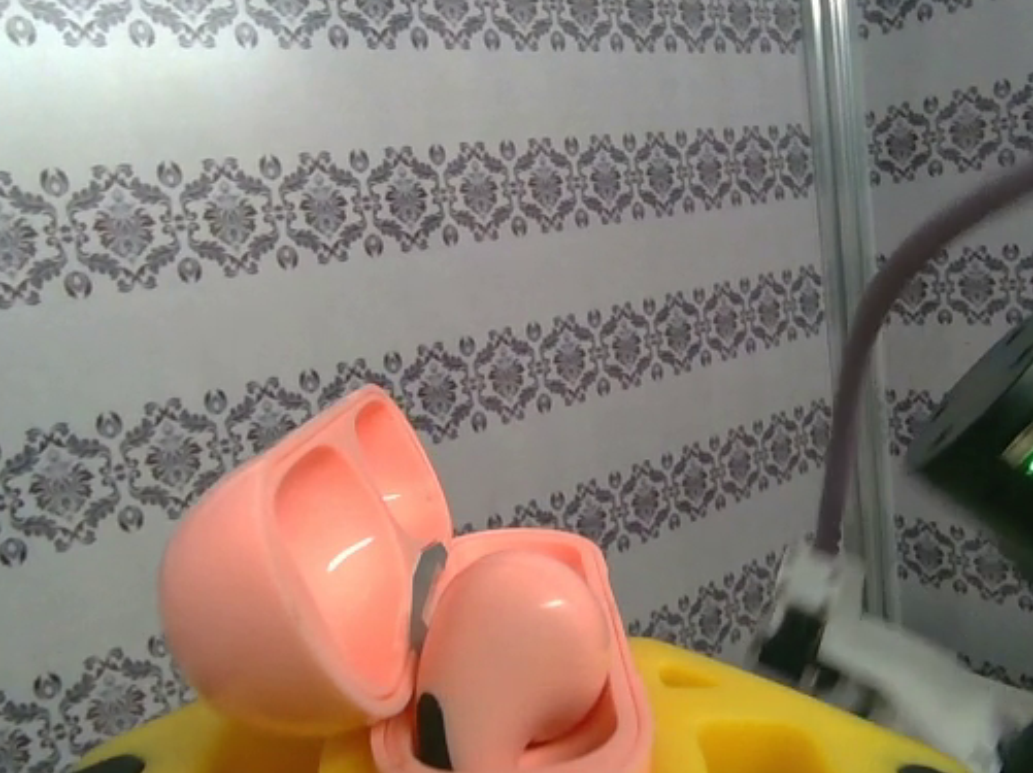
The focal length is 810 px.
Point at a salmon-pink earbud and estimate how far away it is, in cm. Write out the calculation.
Position in the image: (516, 650)
Edge pixels: (419, 660), (609, 660)
Size in pixels = 609 - 419 = 190 px
Physical size ≈ 1.5 cm
Distance from the camera = focal length · physical size / size in pixels = 810 · 1.5 / 190 = 6.4 cm
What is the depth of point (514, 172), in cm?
59.9
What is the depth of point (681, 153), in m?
0.690
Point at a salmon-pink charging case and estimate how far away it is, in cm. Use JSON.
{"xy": [287, 567], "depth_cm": 5.5}
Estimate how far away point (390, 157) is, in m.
0.544
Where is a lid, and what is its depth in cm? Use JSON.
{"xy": [269, 635], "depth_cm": 5.4}
